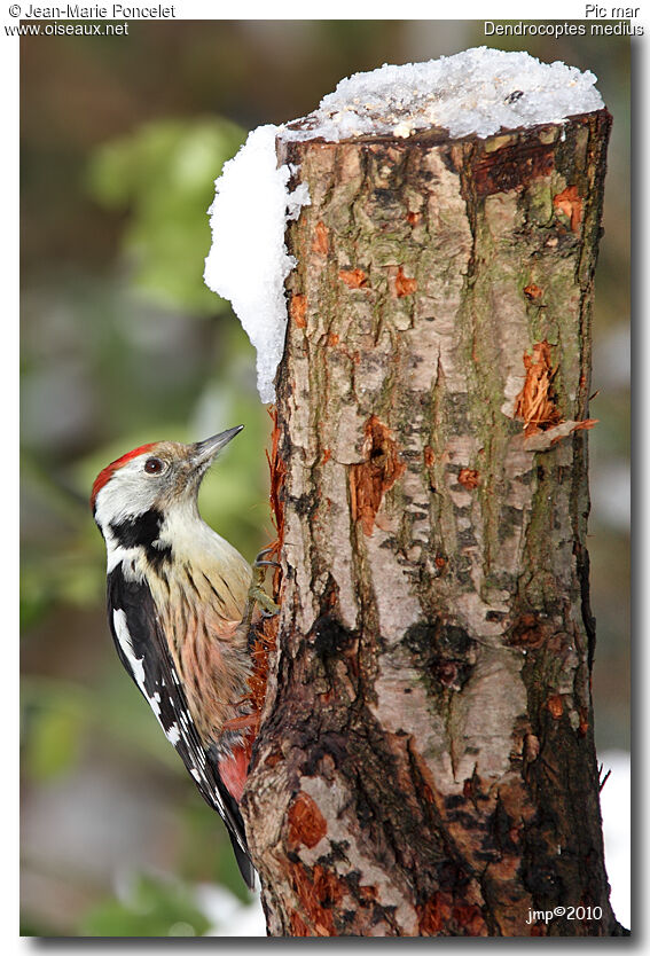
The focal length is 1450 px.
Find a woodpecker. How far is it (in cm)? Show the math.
Position in the image: (180, 614)
Opposite edges: (142, 446), (249, 886)
Span in pixels = √((249 − 142)² + (886 − 446)²) = 453 px
Real span ≈ 18.5 cm
Depth = focal length × real span / span in pixels = 1450 × 18.5 / 453 = 59.2 cm
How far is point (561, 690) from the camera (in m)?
0.441
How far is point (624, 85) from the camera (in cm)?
52.2
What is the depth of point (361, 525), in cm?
44.0
